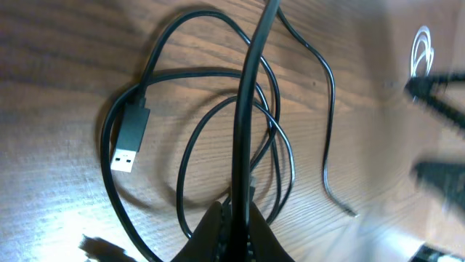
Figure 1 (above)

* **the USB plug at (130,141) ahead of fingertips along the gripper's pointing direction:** 5.2 centimeters.
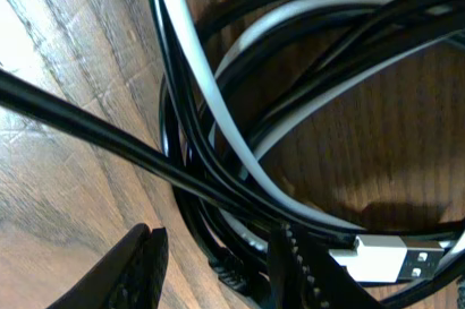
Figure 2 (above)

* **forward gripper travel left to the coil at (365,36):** 0.7 centimeters.
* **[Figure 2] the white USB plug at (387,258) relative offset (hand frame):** Right by 5.1 centimeters, then down by 1.4 centimeters, then forward by 0.9 centimeters.
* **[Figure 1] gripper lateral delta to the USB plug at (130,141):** Left by 6.1 centimeters.
